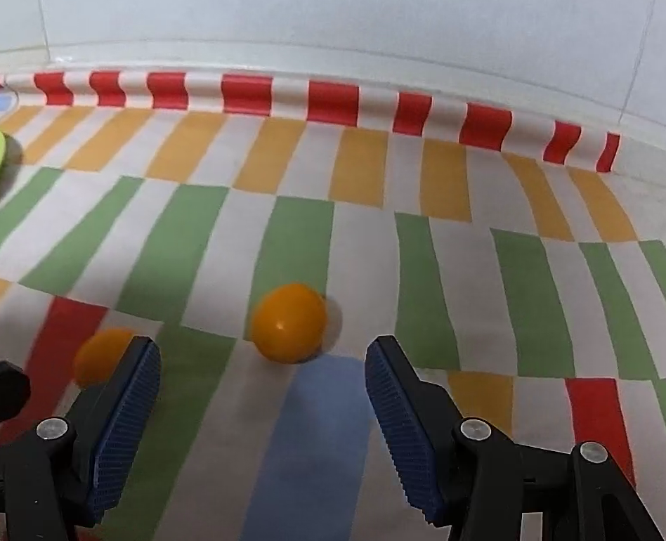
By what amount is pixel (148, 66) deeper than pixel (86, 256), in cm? 11.1cm.
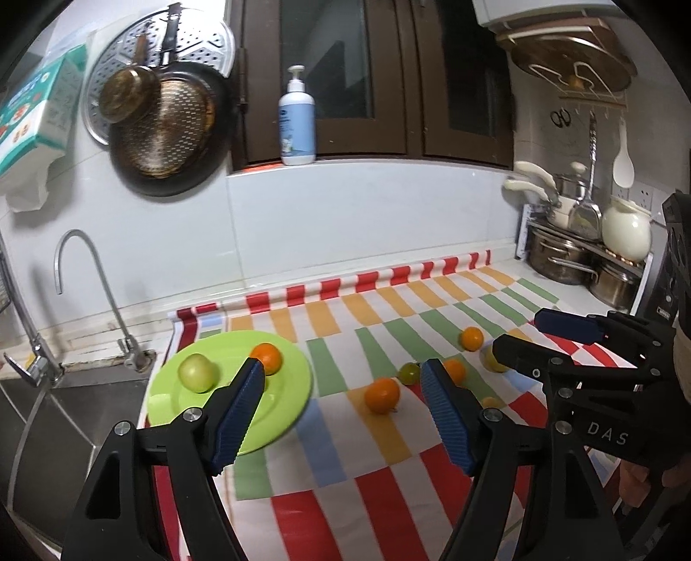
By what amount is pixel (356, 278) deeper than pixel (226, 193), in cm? 11.9cm.
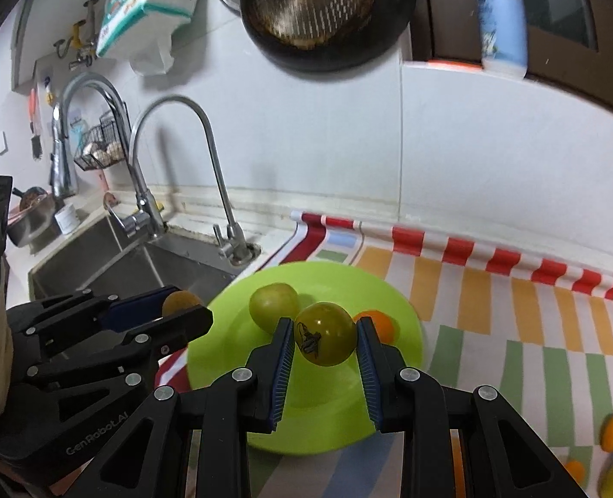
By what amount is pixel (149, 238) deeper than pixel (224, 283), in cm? 15.7cm.
